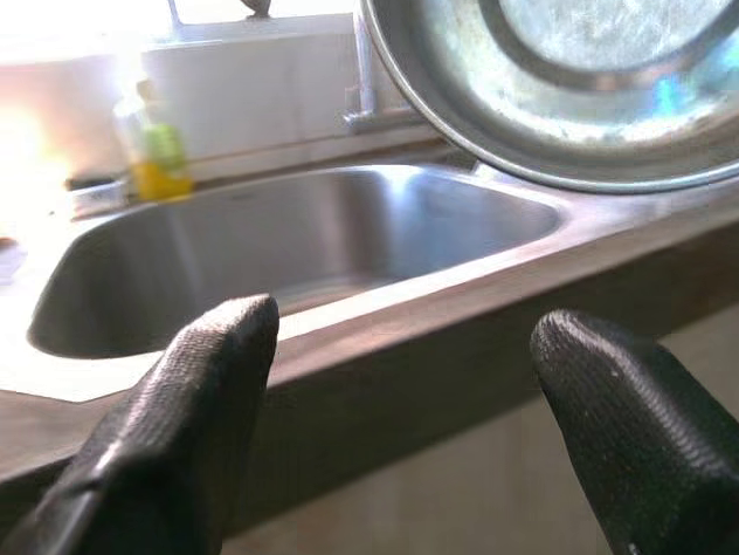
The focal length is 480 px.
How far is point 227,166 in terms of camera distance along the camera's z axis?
27.82 inches

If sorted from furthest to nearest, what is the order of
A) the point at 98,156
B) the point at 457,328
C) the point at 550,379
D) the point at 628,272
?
the point at 98,156 > the point at 628,272 > the point at 457,328 > the point at 550,379

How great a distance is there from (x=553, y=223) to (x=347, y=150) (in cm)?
47.5

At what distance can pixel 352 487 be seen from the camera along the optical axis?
0.270 metres

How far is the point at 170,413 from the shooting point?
60 millimetres

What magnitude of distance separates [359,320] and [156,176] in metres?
0.468

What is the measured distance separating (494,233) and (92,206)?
483 mm

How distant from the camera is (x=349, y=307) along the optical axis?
276mm

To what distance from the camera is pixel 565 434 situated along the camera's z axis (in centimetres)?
8.9

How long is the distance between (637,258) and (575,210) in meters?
0.075

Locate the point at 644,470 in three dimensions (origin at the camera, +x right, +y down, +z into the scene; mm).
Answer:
(37, 26, 64)

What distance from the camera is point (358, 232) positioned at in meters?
0.710

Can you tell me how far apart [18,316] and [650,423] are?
15.35 inches

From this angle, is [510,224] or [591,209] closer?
[591,209]

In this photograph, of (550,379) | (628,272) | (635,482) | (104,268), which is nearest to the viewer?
(635,482)

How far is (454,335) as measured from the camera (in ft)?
0.797

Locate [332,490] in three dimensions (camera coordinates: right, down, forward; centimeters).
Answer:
(-1.9, 11.1, 24.8)

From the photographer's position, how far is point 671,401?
6.3cm

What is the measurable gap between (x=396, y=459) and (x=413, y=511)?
6.8 centimetres

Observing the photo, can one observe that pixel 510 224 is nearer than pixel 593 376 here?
No

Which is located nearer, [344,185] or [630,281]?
[630,281]

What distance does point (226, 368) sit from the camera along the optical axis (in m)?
0.069

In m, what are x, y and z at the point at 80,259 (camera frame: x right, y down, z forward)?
(-0.301, -0.019, 0.495)
